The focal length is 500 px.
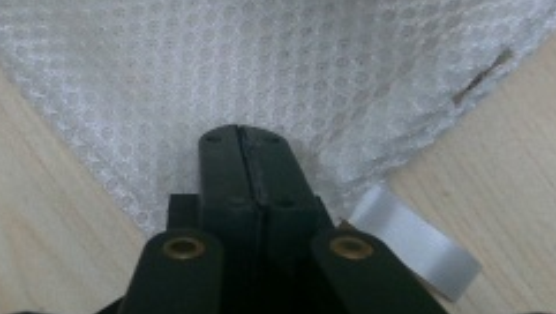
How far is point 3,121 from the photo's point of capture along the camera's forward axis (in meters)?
0.111

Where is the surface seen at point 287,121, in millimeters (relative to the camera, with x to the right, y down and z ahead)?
(1, -7, 102)

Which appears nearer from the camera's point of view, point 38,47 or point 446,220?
point 38,47

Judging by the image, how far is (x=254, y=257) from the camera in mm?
71

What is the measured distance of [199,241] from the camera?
0.065 meters

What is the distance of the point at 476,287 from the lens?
12.1 centimetres

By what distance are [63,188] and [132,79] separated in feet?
0.111

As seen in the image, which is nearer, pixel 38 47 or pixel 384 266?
pixel 384 266

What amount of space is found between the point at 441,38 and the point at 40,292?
0.341 ft

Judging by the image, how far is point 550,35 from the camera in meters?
0.119

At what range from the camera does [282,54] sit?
0.337 ft

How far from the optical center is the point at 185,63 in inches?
3.95

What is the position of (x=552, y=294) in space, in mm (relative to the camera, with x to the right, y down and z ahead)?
(59, 30, 123)

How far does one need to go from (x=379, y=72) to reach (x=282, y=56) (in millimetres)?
19

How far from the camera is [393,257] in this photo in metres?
0.067

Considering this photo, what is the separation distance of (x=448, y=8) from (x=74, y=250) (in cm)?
9.7

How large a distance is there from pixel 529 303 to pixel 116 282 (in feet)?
0.304

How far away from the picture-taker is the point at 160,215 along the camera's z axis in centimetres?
9.8

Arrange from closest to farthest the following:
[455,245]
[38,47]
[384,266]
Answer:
[384,266] → [38,47] → [455,245]

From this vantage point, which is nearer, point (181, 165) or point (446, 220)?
point (181, 165)

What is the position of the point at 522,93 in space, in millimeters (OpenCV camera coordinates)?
(54, -14, 122)

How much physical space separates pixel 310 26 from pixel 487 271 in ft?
0.222

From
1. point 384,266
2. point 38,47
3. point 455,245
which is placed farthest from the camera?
point 455,245
